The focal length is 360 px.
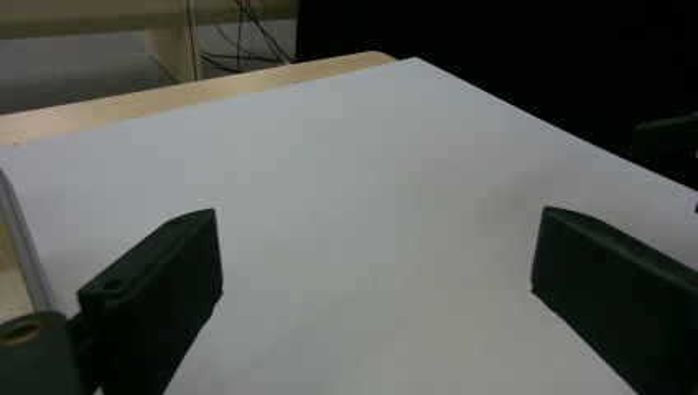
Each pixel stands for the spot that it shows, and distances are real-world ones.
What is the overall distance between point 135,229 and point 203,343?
0.391 feet

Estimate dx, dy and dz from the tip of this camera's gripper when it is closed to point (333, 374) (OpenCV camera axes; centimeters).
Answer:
(-2.0, 10.4, 11.1)

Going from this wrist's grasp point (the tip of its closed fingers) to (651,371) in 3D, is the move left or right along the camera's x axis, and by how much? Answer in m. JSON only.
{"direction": "right", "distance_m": 0.047}

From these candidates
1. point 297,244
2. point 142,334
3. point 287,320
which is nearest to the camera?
point 142,334

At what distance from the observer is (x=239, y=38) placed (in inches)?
75.52

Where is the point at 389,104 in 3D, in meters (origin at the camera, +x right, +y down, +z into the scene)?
(0.057, -0.134, 0.512)

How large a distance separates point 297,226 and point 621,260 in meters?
0.264

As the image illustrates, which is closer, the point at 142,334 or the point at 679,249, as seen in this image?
the point at 142,334

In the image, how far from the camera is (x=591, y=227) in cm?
8.0

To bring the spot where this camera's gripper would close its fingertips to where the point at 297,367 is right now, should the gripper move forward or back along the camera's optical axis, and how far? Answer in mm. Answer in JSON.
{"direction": "forward", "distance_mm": 111}

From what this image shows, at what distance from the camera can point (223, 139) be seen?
39.7cm

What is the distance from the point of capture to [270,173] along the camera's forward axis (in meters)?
0.363

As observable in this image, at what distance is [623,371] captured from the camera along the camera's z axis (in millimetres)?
71

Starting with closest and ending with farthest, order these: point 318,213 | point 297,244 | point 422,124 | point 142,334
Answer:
point 142,334
point 297,244
point 318,213
point 422,124

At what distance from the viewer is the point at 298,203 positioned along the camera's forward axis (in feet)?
1.102

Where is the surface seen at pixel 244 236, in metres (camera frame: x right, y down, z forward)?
(-0.087, 0.032, 0.298)

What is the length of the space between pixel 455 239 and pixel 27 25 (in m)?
1.759

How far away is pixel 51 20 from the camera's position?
1.340 meters

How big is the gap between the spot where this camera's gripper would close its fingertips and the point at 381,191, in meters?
0.253

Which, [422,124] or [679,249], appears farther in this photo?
[422,124]

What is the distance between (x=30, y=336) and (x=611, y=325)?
0.104m

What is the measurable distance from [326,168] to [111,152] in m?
0.215

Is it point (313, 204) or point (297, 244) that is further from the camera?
point (313, 204)

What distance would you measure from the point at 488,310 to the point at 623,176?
0.313 metres

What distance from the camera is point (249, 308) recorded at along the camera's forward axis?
250 mm

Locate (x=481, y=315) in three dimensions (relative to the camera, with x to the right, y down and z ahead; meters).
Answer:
(0.101, 0.089, 0.271)

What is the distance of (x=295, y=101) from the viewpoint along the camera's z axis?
0.484 m
